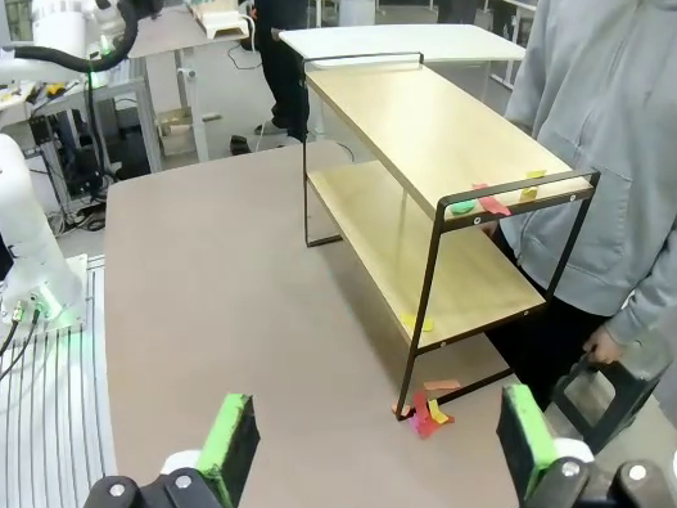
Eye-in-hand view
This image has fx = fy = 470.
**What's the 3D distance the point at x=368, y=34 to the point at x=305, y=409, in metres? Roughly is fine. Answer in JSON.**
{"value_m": 1.99}

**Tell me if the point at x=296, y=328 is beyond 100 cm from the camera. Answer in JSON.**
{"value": false}

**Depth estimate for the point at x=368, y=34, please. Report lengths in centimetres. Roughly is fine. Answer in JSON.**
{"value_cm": 211}

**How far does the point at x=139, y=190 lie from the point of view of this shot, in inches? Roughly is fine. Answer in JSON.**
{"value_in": 41}

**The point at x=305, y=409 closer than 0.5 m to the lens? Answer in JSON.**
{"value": false}

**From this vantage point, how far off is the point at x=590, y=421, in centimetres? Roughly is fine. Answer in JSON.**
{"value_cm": 135}

